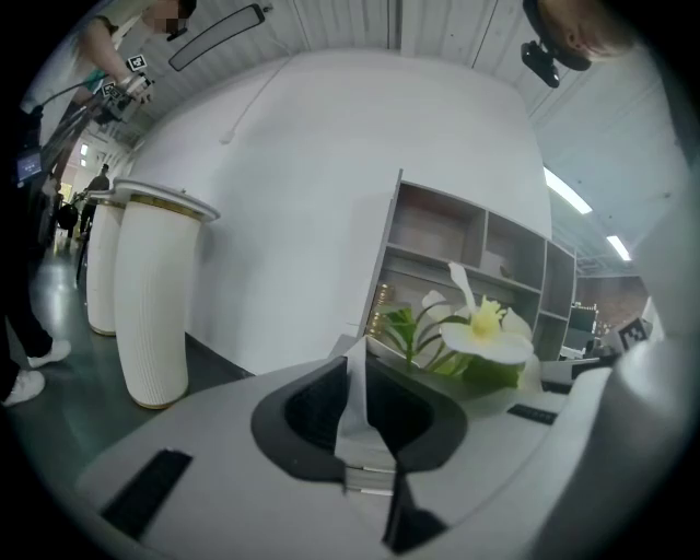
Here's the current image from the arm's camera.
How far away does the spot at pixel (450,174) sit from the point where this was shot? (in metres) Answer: I'd estimate 0.582 metres.
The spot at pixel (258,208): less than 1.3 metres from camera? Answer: yes
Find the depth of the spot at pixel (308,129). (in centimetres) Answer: The camera is 64.8 centimetres from the spot at pixel (308,129).
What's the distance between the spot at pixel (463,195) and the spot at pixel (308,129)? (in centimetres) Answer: About 79.5 centimetres, straight-line.
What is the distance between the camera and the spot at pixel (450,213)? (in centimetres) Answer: Depth: 54.8 centimetres.
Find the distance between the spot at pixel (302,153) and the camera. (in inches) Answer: Close to 25.5 inches.
